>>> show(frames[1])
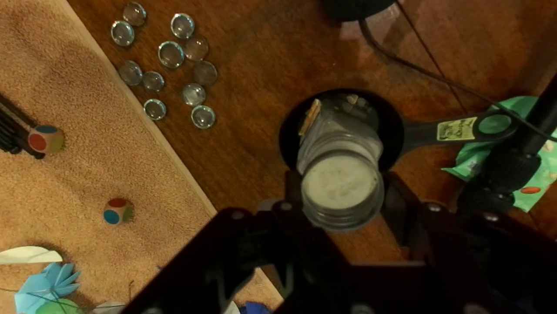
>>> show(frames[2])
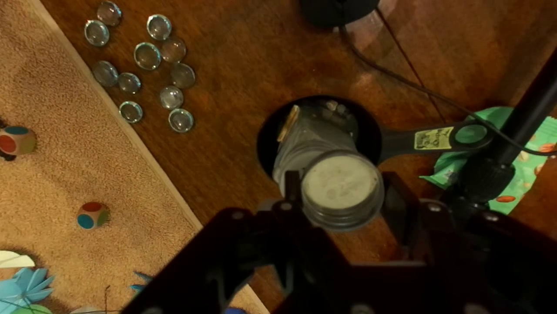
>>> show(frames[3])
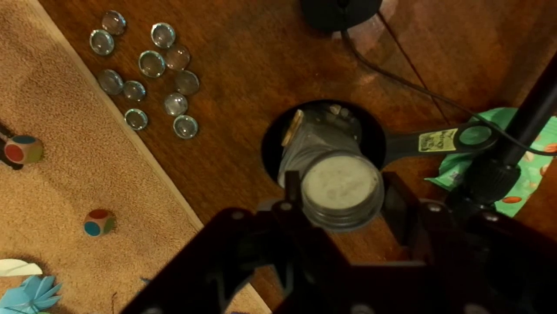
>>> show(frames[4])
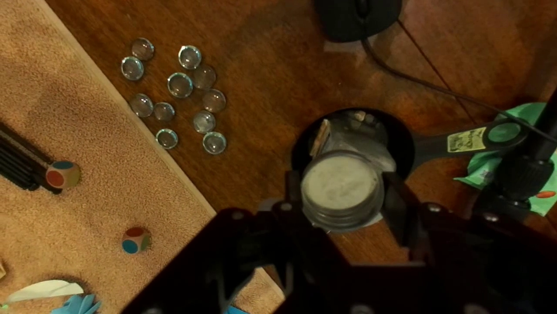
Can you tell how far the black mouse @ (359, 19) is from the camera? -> The camera's distance to the black mouse @ (359, 19) comes out to 22.5 cm.
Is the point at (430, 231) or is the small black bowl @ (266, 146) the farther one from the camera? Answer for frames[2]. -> Given the point at (430, 231) and the small black bowl @ (266, 146), the farther one from the lens is the small black bowl @ (266, 146).
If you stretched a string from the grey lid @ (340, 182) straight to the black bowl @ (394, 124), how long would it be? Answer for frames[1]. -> The 3D distance between the grey lid @ (340, 182) and the black bowl @ (394, 124) comes to 10.3 cm.
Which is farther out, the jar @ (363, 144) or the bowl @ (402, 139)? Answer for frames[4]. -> Between the jar @ (363, 144) and the bowl @ (402, 139), the greater distance from the camera belongs to the bowl.
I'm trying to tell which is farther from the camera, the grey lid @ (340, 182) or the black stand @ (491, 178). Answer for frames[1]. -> Measured from the camera, the farther of the grey lid @ (340, 182) and the black stand @ (491, 178) is the black stand.
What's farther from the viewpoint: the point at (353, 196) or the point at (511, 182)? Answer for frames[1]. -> Comparing the point at (353, 196) with the point at (511, 182), the object at greater depth is the point at (511, 182).
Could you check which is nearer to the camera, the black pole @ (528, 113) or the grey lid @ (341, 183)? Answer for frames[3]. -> Between the grey lid @ (341, 183) and the black pole @ (528, 113), the nearer to the camera turns out to be the grey lid.
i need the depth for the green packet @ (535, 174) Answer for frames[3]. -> The distance from the camera to the green packet @ (535, 174) is 25.9 cm.
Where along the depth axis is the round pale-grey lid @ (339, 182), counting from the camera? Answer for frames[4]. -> The z-distance from the camera to the round pale-grey lid @ (339, 182) is 16.5 cm.
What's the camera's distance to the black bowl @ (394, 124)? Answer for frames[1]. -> Measured from the camera, the black bowl @ (394, 124) is 24.2 cm away.
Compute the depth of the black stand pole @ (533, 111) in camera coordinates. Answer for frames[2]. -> The picture puts the black stand pole @ (533, 111) at a depth of 21.5 cm.
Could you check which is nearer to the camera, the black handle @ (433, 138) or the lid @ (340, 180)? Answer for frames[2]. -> Of the black handle @ (433, 138) and the lid @ (340, 180), nearest the camera position is the lid.
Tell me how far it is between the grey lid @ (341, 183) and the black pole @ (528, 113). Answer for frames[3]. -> Measured point to point, the grey lid @ (341, 183) and the black pole @ (528, 113) are 15.3 cm apart.
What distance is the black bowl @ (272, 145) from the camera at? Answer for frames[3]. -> As far as I can tell, the black bowl @ (272, 145) is 24.7 cm from the camera.
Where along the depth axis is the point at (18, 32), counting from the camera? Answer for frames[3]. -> The point at (18, 32) is at a depth of 25.5 cm.
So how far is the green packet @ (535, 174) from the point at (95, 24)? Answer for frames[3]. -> The vector from the green packet @ (535, 174) to the point at (95, 24) has a length of 37.3 cm.
